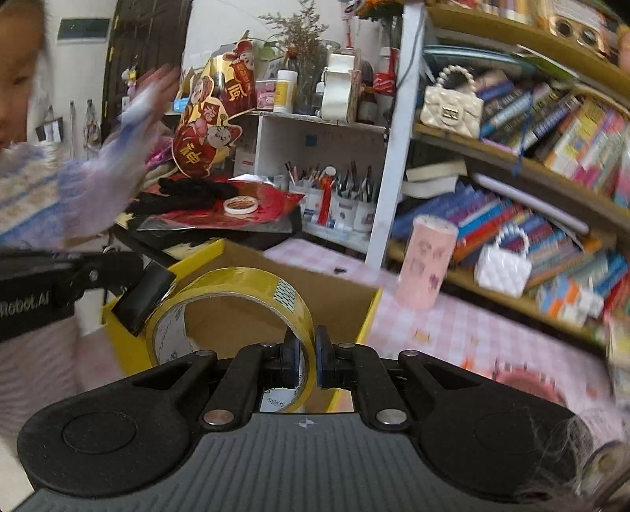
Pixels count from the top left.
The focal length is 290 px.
Question: I'd like the distance from the camera to point (302, 192). Tell me briefly.
Answer: From where the picture was taken, point (302, 192) is about 85.9 cm away.

Question: Find the depth of point (468, 123). Tell me briefly.
Answer: From the lens, point (468, 123) is about 45.3 cm away.

Question: From the camera's point of view, is point (484, 332) or point (352, 319) farther away? Tell me briefly.
Answer: From the camera's viewpoint, the farther of point (352, 319) and point (484, 332) is point (484, 332).

Question: Could you estimate how far point (422, 333) is from the camera? Tell me briefly.
Answer: Point (422, 333) appears at a camera distance of 45.7 cm.

Question: Checking: how far is point (468, 123) from point (444, 340)? Tell me briefly.
Answer: Measured point to point, point (468, 123) and point (444, 340) are 40.4 cm apart.

Question: From the camera's point of view, is point (368, 326) more than 21 cm away? Return a boolean.
Answer: true

Question: What is the depth value of point (444, 340)? Tell me briefly.
Answer: The range from the camera to point (444, 340) is 44.2 cm.

